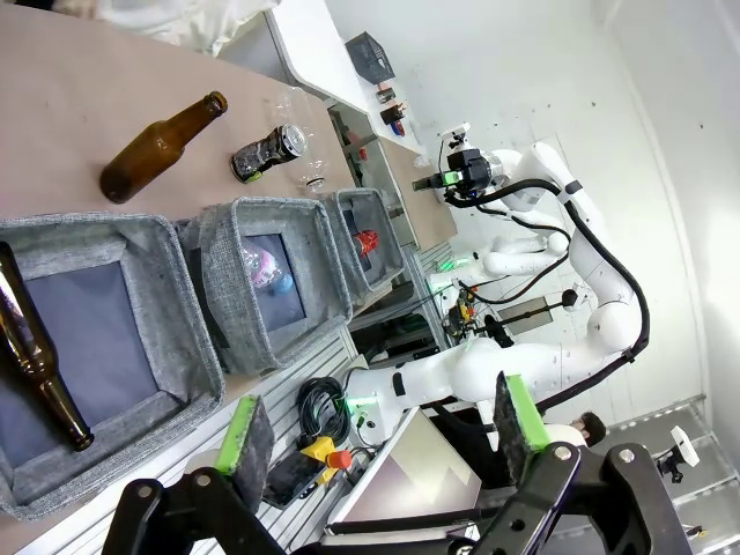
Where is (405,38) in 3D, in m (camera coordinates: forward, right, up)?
(2.978, 0.281, 1.986)

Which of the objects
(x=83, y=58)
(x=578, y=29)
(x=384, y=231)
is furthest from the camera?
(x=578, y=29)

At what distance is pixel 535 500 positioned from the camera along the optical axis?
77mm

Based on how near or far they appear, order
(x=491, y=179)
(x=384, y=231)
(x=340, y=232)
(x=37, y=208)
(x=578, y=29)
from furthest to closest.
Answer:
1. (x=578, y=29)
2. (x=384, y=231)
3. (x=491, y=179)
4. (x=340, y=232)
5. (x=37, y=208)

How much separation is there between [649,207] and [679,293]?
2.625 ft

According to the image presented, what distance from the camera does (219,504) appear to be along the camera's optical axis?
0.271ft

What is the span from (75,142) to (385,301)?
6.535 feet

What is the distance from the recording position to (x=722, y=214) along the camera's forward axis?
2.02 m

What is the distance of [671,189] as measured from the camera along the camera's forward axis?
2.71 metres

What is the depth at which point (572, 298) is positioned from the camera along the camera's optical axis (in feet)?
7.09

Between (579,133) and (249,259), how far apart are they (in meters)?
3.24

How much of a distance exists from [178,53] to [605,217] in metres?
3.33

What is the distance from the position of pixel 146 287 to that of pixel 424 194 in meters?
2.03

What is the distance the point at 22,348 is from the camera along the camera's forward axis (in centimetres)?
25.0

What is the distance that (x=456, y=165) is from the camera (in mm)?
887

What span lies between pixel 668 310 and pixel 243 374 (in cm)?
371.3

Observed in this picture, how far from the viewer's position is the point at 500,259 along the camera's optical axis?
6.703ft

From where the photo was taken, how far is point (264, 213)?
2.036 ft

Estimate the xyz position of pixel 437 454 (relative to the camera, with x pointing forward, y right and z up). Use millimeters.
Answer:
(1207, 207, -525)

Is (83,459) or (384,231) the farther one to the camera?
(384,231)

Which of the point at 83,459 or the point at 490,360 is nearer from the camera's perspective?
the point at 83,459

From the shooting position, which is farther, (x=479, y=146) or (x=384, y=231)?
(x=479, y=146)

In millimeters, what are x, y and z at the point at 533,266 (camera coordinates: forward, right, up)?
(2106, 865, 95)
